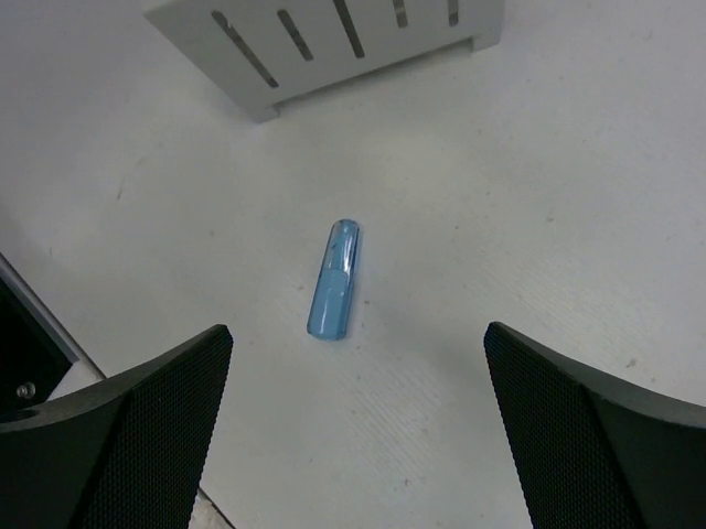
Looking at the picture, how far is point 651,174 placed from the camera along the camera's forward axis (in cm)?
27.0

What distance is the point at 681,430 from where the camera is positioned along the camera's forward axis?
0.061 meters

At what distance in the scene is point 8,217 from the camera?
38.6 centimetres

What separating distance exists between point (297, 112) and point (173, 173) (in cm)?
11.3

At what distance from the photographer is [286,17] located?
0.236 m

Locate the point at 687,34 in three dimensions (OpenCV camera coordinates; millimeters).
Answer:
(207, -151, 273)

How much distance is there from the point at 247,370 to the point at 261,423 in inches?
1.55

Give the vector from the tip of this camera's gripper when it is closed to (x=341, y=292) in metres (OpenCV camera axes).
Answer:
(-0.012, -0.004, 0.146)

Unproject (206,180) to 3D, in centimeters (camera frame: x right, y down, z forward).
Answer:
(-12.3, -7.2, 34.2)

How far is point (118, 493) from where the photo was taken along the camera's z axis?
80 millimetres

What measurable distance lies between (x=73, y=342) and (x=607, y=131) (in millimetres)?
433

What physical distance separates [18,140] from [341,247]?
1.089 ft

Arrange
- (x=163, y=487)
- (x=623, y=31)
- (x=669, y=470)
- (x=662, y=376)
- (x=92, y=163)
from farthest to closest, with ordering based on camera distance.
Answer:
1. (x=92, y=163)
2. (x=623, y=31)
3. (x=662, y=376)
4. (x=163, y=487)
5. (x=669, y=470)

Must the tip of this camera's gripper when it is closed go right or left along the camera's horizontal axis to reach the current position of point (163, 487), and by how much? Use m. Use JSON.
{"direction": "left", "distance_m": 0.044}

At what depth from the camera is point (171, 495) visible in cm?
10.2

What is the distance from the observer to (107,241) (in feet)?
1.177

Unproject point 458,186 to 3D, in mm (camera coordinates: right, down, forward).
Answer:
(66, -58, 297)

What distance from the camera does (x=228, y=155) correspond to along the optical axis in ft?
1.115

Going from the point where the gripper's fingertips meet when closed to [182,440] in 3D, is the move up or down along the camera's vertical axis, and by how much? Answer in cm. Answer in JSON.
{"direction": "down", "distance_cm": 2.4}

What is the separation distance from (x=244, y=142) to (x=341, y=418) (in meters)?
0.220

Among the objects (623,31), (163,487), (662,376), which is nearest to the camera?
(163,487)

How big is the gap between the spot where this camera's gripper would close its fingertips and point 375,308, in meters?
0.153

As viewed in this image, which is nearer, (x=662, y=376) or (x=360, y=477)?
(x=662, y=376)

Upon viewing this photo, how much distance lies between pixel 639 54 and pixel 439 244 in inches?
6.99

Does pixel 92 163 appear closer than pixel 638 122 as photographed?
No

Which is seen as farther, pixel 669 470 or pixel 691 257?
pixel 691 257

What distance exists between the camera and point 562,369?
0.100 m
